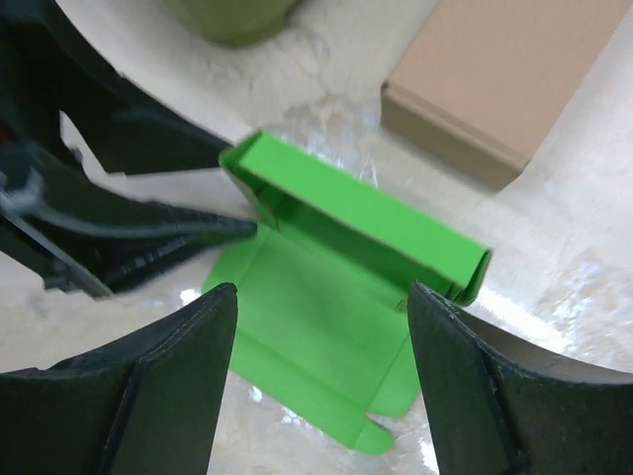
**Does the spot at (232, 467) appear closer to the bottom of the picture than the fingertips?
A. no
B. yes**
B

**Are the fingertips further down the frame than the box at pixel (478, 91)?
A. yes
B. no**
A

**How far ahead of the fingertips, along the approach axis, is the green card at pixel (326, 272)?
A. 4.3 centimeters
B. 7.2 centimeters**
B

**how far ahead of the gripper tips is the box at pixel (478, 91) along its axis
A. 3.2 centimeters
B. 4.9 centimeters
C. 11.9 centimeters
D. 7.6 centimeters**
C

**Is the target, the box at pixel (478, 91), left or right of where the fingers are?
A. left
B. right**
B

